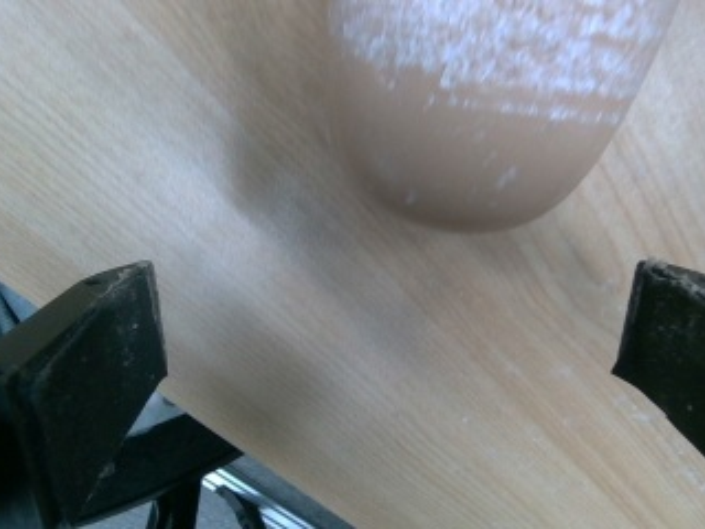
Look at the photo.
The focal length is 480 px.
Operator: Guess how far the spot at pixel 175,117 is from the lens. [m] Round it.
Robot: 0.11
Operator: What depth would a depth sensor at the camera report for the spot at pixel 595,219? [m] Round it.
Robot: 0.12
Operator: Is the camera closer to the spot at pixel 369,347 than to the spot at pixel 668,322? (yes/no)
Robot: No
Operator: Checking: how far is the spot at pixel 701,347 from my camera right now? [m] Round it.
Robot: 0.07
Operator: Of the spot at pixel 307,311 and the spot at pixel 300,486, which sits deeper in the scene?
Robot: spot at pixel 300,486
